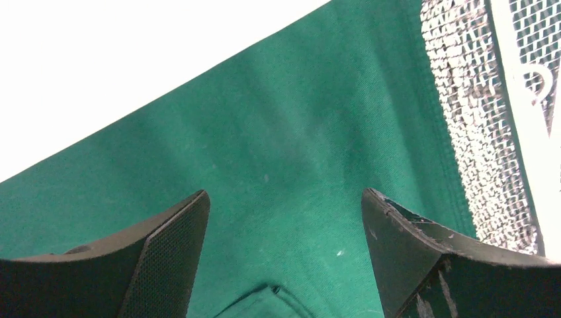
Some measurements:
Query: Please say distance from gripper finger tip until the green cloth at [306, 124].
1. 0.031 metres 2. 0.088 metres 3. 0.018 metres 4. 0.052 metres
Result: 4.
